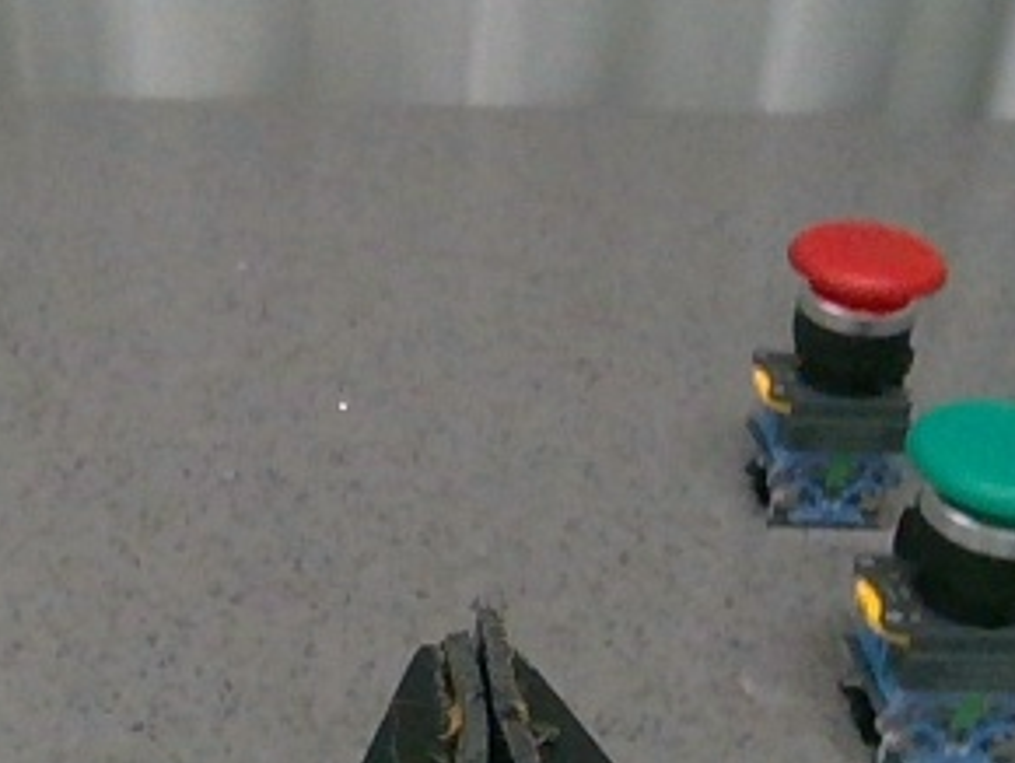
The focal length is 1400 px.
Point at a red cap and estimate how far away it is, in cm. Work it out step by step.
Pixel: (859, 267)
Edges: (796, 267), (946, 267)
Span in the image = 946 - 796 = 150 px
True span ≈ 3.6 cm
Distance from the camera = focal length · true span / span in the image = 1400 · 3.6 / 150 = 33.6 cm
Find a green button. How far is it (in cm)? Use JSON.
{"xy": [1013, 463], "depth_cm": 26.5}
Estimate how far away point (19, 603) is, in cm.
34.6
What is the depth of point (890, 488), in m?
0.370
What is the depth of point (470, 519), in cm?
37.7
